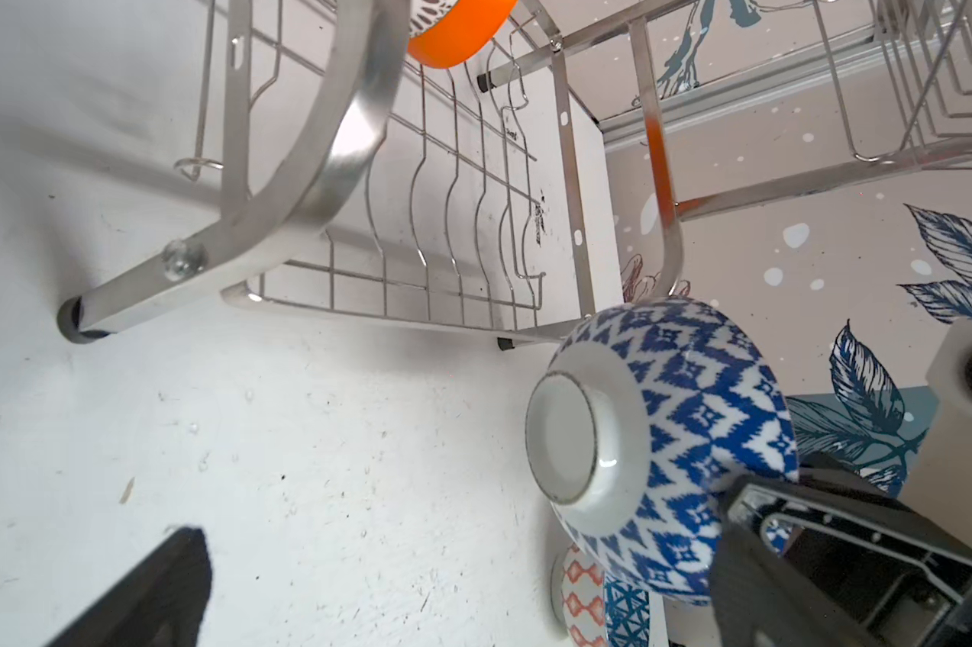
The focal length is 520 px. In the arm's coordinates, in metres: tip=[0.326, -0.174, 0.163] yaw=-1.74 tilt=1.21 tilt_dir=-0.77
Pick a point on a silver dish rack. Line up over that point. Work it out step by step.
Silver dish rack: at (273, 260)
Going straight down, the gripper lands at: (73, 529)
Gap right in the picture ≈ -0.016 m, after correcting for the viewing angle (in raw pixels, the point is right of the landing spot)
Gap up in the picture ≈ 0.059 m
Picture right, in the arm's axes = (cos(yaw), sin(yaw)) = (cos(-1.74), sin(-1.74)) = (-0.168, -0.986)
Picture up, in the arm's axes = (-sin(yaw), cos(yaw)) = (0.986, -0.168)
Move = gap right × picture right + gap up × picture up = -0.016 × (-0.168, -0.986) + 0.059 × (0.986, -0.168) = (0.061, 0.006) m
Target = tip + move = (0.326, -0.174) + (0.061, 0.006) = (0.387, -0.168) m
Distance to move = √(0.061² + 0.006²) = 0.061 m
Lined up before moving (within 0.02 m)? 0.061 ≥ 0.02, so no
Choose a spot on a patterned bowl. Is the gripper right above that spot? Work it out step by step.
Patterned bowl: at (655, 413)
Going straight down, the gripper lands at: (73, 529)
Gap right in the picture ≈ 0.105 m
Gap up in the picture ≈ 0.034 m
Picture right, in the arm's axes = (cos(yaw), sin(yaw)) = (cos(-1.74), sin(-1.74)) = (-0.168, -0.986)
Picture up, in the arm's axes = (-sin(yaw), cos(yaw)) = (0.986, -0.168)
Move = gap right × picture right + gap up × picture up = 0.105 × (-0.168, -0.986) + 0.034 × (0.986, -0.168) = (0.016, -0.109) m
Target = tip + move = (0.326, -0.174) + (0.016, -0.109) = (0.342, -0.283) m
Distance to move = √(0.016² + (-0.109)²) = 0.110 m
Lined up (within 0.02 m)? 0.110 ≥ 0.02, so no
